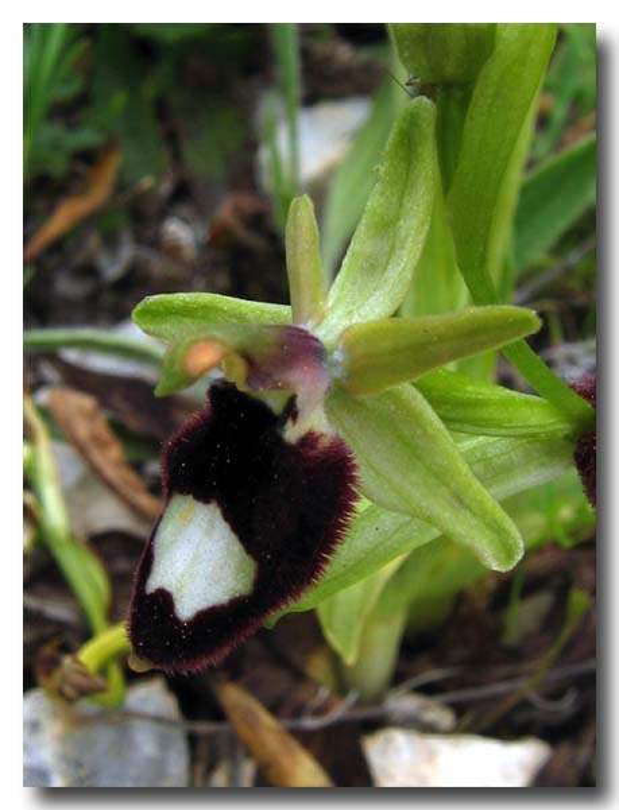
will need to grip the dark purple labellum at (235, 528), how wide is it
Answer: About 12 millimeters.
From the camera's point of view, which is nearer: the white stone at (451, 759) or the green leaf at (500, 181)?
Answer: The green leaf.
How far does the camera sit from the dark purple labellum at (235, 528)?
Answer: About 136 millimeters.
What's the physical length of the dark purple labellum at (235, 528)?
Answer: About 20 millimeters.
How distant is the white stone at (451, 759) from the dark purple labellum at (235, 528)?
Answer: About 57 millimeters.
